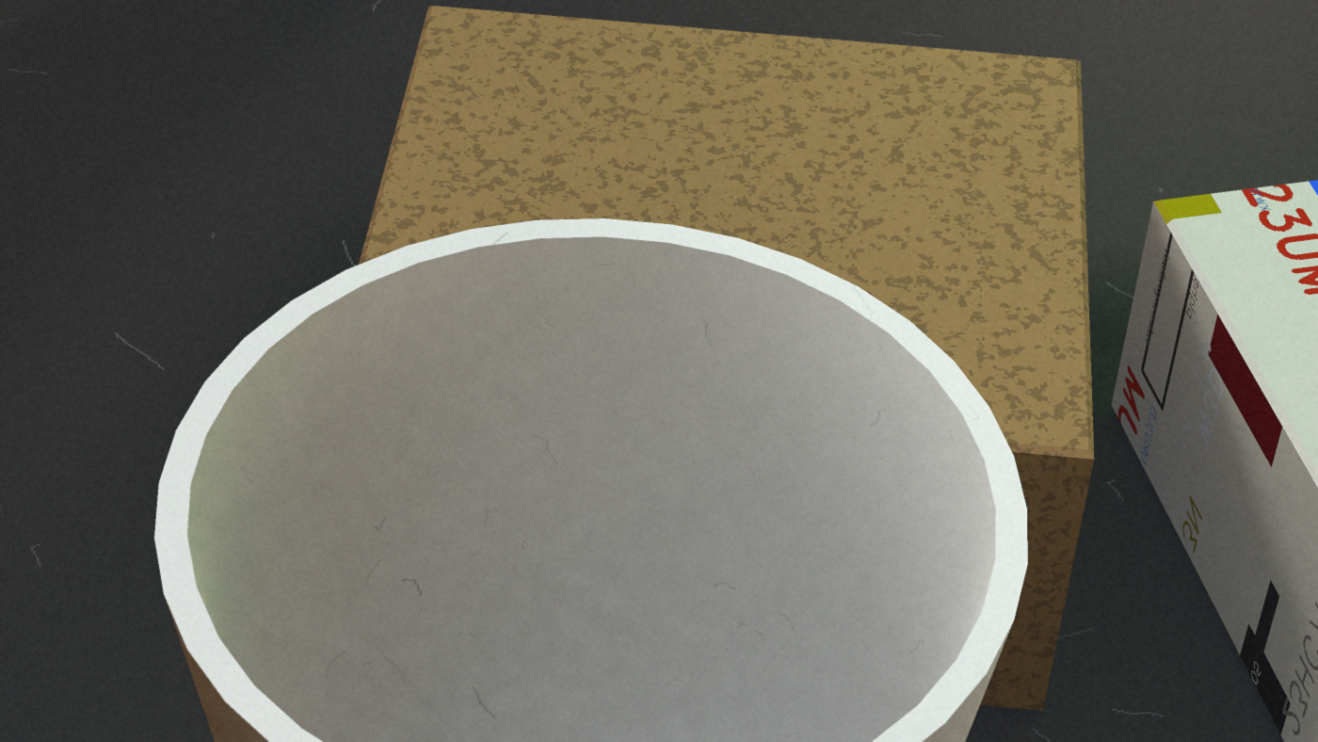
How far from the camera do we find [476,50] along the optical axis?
382 millimetres

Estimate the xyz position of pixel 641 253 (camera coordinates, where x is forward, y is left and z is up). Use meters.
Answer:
(0.285, 0.002, 0.012)

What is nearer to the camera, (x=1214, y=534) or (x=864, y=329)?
(x=864, y=329)

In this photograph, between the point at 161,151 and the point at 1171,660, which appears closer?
the point at 1171,660

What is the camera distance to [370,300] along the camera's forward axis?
0.279m

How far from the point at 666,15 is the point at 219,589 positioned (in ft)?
0.756

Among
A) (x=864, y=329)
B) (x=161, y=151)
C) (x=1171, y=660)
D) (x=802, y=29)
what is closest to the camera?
(x=864, y=329)

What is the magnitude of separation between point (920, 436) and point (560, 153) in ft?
0.347

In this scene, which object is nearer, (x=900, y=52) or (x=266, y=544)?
(x=266, y=544)

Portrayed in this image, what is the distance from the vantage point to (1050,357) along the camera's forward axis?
1.112 ft

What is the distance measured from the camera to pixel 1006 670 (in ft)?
1.163

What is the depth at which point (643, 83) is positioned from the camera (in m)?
0.378

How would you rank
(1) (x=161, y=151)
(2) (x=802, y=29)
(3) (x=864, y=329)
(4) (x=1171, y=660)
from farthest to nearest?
(2) (x=802, y=29), (1) (x=161, y=151), (4) (x=1171, y=660), (3) (x=864, y=329)

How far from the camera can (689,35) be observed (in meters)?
0.387

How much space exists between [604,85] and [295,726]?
0.161 m

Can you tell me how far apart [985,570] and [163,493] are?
0.257 feet

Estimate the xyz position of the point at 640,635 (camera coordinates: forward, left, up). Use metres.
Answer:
(0.315, 0.002, -0.031)

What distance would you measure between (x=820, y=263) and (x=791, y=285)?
7.0cm

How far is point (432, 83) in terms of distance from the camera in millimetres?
376

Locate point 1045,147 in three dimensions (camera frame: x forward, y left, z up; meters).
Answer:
(0.370, -0.053, 0.031)

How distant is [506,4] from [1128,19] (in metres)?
0.110

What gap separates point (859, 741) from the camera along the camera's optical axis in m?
0.297

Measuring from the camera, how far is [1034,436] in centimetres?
32.8
